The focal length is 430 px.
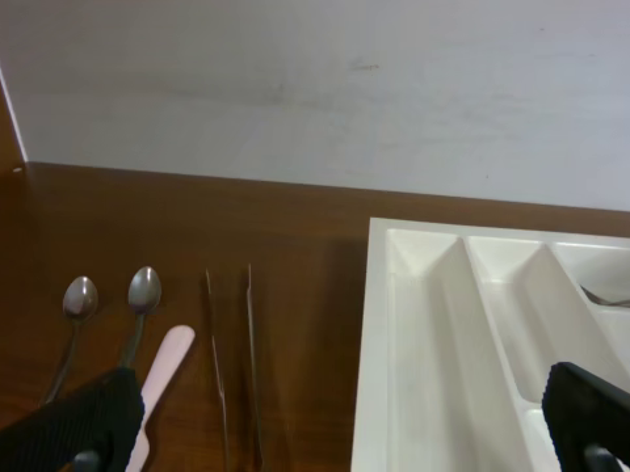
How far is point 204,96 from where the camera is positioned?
0.593 meters

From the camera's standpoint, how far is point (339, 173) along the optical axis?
0.616 m

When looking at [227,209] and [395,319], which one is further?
[227,209]

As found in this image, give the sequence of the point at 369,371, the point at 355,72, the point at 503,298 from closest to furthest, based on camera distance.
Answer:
the point at 369,371, the point at 503,298, the point at 355,72

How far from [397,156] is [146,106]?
358 mm

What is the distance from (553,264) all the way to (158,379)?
34.5 cm

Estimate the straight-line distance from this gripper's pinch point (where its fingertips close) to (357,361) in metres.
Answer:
0.242

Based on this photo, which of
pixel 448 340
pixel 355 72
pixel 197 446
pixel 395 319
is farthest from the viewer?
pixel 355 72

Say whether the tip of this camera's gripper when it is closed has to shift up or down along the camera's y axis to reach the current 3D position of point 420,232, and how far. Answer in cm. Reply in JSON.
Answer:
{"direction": "up", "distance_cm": 3.7}

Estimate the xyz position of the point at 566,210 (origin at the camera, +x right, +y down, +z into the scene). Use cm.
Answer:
(35.0, -3.6, 56.6)

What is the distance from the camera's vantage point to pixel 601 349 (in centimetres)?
28.1

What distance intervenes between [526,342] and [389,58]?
0.374m

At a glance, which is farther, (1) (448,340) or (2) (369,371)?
(1) (448,340)

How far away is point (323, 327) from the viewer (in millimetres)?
362

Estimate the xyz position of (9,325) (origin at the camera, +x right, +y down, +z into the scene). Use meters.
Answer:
(-0.248, 0.073, 0.364)

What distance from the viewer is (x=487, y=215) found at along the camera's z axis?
0.550 meters

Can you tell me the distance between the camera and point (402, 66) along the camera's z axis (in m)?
0.533

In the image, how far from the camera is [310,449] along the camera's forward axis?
0.870 feet

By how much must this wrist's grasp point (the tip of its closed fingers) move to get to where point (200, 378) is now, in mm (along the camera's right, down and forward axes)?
(-89, 69, 220)

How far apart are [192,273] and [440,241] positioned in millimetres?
246

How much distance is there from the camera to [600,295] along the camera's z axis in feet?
1.304

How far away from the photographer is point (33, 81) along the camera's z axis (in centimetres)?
62.6

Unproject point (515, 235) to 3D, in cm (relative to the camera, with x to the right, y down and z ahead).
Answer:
(19.8, -0.1, 40.6)

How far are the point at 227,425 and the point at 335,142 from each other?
412mm

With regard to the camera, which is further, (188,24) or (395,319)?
(188,24)

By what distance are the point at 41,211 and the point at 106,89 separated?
0.193 meters

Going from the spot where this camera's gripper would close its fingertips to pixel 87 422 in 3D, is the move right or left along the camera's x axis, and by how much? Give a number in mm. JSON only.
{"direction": "left", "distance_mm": 47}
